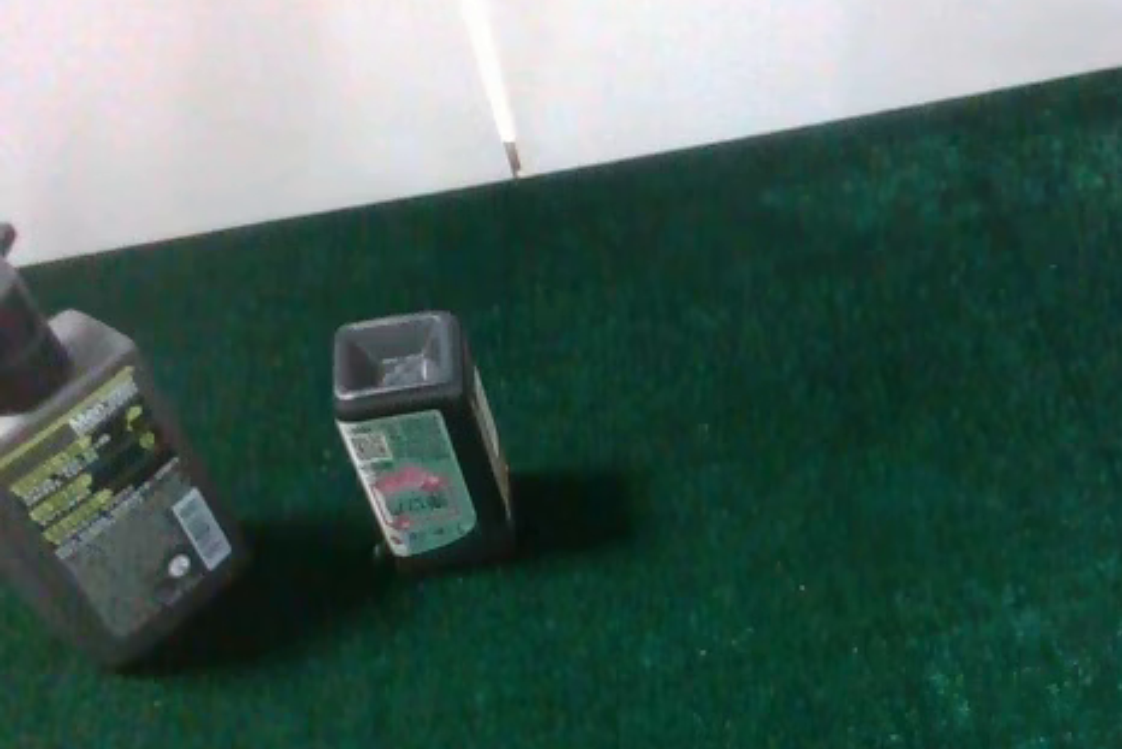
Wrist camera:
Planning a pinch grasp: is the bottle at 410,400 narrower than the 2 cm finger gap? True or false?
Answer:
false
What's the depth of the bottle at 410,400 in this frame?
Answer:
roughly 45.9 cm
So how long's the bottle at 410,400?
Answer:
roughly 8.9 cm
